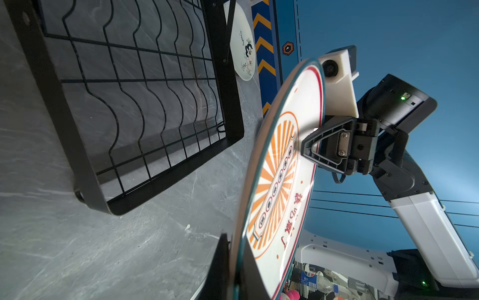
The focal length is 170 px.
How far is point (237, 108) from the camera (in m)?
0.367
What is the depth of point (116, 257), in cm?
21.4
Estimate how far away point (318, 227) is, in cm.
72.6
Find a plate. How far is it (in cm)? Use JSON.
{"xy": [242, 44], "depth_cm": 52.5}
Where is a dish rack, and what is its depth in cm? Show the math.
Location: (130, 64)
Edges: (47, 108), (238, 95)
Size in pixels = √((238 − 47)² + (108 − 95)²) = 191 px
True size ≈ 28.3 cm
Distance from the camera = focal length × true size ÷ size in pixels = 170 × 28.3 ÷ 191 = 25.2 cm
